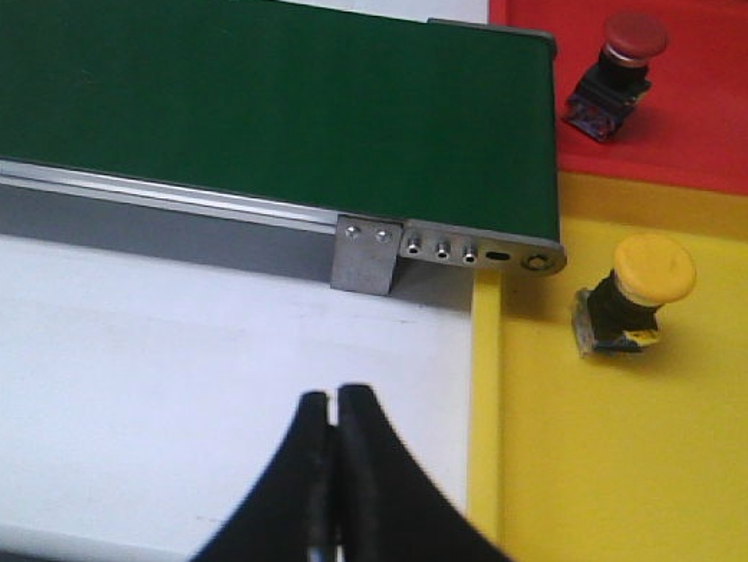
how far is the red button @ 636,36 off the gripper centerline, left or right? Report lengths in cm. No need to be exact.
Best guess: 17 cm right.
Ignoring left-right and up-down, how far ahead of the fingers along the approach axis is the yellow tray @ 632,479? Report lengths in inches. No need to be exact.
About 8 in, forward only.
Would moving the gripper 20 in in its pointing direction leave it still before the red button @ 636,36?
No.
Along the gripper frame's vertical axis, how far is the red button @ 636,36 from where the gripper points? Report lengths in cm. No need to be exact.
The gripper should go 4 cm up.
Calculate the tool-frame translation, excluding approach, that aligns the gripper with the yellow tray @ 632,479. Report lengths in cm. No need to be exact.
Shift 14 cm right and 16 cm down.
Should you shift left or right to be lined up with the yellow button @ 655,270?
I'd say right.
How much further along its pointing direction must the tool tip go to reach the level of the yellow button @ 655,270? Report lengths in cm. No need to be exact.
Roughly 21 cm.
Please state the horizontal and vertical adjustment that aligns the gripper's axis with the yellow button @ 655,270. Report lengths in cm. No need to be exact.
It's 15 cm right and 5 cm down.
